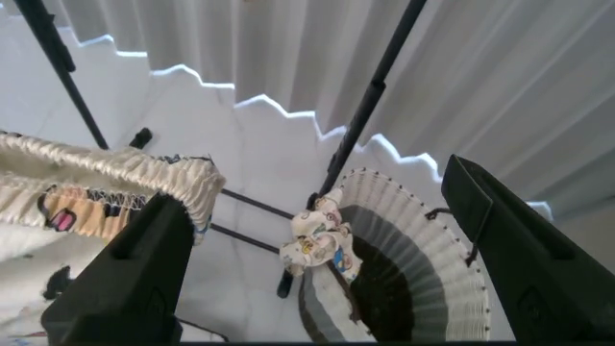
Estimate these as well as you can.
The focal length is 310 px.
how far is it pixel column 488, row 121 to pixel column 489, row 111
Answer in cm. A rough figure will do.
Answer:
5 cm
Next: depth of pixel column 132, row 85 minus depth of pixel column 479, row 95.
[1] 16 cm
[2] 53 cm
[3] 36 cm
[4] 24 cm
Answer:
4
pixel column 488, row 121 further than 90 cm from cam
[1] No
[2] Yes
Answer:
2
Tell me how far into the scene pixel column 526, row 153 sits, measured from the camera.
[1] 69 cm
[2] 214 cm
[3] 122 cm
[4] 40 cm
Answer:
3
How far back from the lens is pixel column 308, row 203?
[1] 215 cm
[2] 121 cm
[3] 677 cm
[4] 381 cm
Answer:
2
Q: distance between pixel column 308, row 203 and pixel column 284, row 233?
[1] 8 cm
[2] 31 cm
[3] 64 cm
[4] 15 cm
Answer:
4
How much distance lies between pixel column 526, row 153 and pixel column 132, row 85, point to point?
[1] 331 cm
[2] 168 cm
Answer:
2
